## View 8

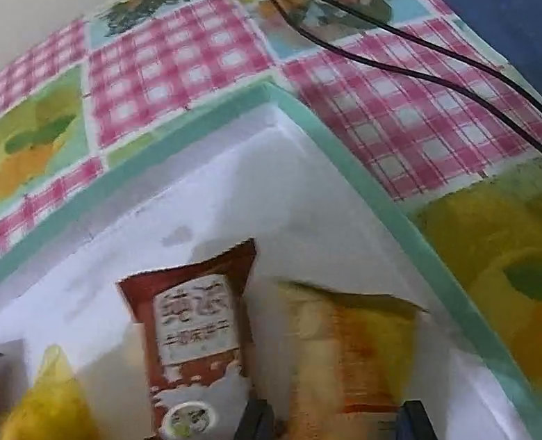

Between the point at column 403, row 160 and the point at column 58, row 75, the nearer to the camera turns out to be the point at column 403, row 160.
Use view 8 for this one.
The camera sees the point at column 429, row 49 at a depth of 24.7 centimetres.
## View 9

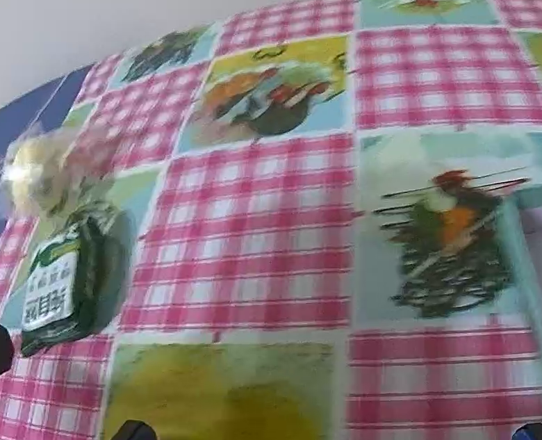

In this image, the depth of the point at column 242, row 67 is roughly 33.0 centimetres.
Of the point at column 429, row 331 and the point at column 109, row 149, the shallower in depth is the point at column 429, row 331.
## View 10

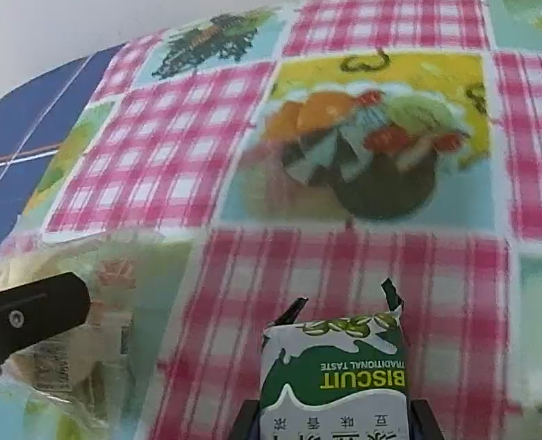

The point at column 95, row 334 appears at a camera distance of 15.3 centimetres.
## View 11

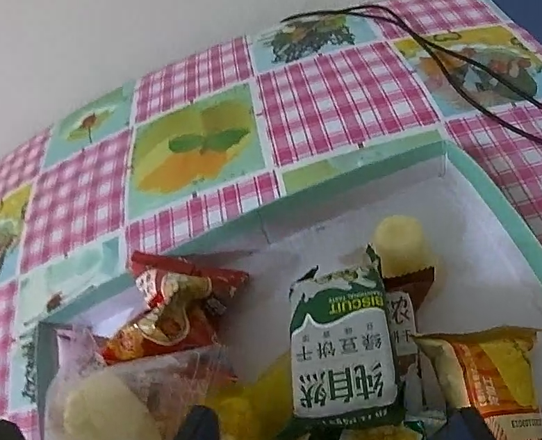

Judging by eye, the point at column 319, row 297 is 17.4 centimetres from the camera.
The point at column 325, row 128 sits 31.0 centimetres from the camera.
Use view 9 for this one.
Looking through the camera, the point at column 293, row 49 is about 32.5 centimetres away.
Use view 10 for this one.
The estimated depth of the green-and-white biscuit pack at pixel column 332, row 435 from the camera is 9.1 centimetres.
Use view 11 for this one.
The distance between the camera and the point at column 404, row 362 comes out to 17.1 centimetres.
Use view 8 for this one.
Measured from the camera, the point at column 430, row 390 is 15.0 centimetres away.
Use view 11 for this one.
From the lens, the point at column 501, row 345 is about 15.4 centimetres away.
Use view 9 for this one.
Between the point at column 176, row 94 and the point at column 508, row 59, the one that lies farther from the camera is the point at column 176, row 94.
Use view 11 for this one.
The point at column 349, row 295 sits 17.0 centimetres from the camera.
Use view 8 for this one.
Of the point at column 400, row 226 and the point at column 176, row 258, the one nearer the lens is the point at column 400, row 226.
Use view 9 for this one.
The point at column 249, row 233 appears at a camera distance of 22.5 centimetres.
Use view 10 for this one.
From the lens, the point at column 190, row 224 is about 19.3 centimetres away.
